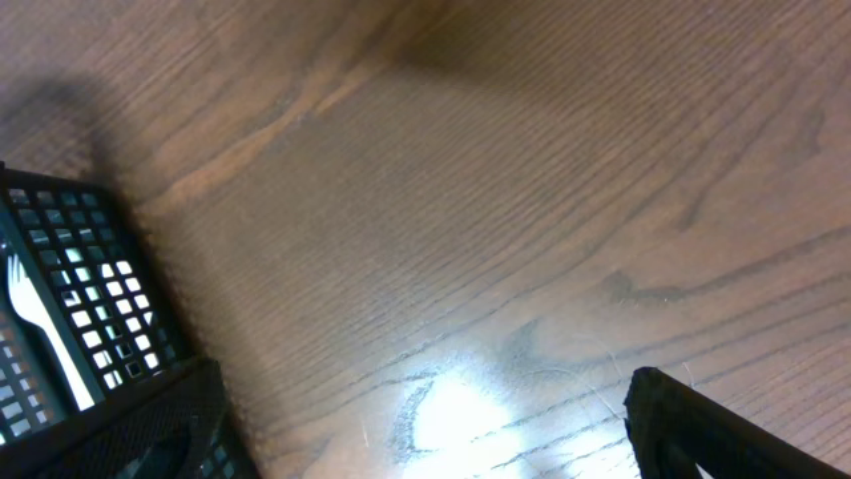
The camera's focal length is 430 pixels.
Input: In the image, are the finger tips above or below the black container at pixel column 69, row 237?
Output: below
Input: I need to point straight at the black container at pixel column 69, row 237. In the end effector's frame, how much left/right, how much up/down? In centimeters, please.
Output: 20.3 cm to the left and 3.1 cm down
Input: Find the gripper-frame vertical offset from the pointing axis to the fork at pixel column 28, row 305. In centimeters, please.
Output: 9.7 cm down
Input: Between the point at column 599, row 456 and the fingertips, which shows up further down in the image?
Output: the point at column 599, row 456
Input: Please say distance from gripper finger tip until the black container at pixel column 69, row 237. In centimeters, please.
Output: 25.5 cm
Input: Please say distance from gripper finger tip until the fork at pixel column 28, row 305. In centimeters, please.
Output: 34.5 cm
